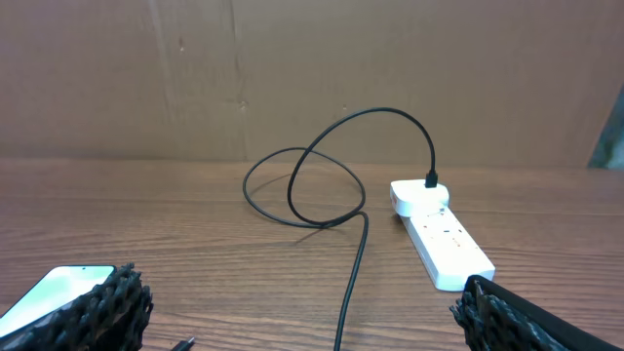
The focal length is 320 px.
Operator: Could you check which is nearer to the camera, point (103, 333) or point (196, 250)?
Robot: Should be point (103, 333).
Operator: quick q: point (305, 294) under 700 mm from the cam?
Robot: yes
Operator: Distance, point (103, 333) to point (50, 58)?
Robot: Best guess: 730 mm.
